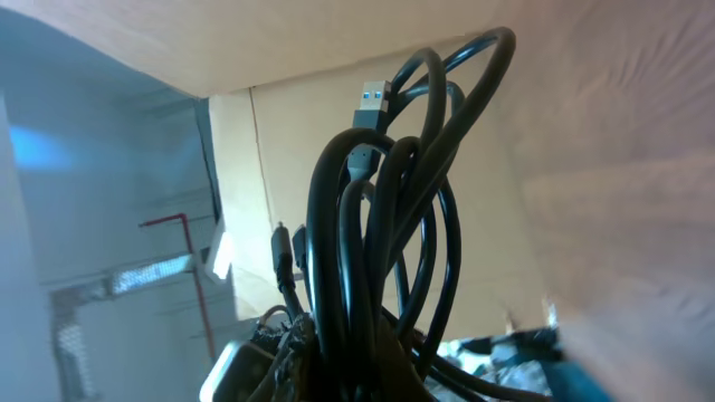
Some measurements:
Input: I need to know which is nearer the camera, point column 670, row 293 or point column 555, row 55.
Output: Point column 670, row 293.
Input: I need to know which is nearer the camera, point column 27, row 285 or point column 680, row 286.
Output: Point column 680, row 286.
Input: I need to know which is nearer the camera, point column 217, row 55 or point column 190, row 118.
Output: Point column 217, row 55.
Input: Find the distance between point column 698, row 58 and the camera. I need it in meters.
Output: 0.324 m.
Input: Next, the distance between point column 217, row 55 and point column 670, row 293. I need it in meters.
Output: 0.826 m.
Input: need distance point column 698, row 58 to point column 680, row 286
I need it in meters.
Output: 0.253 m.
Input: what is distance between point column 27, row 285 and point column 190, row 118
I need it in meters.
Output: 1.888 m.
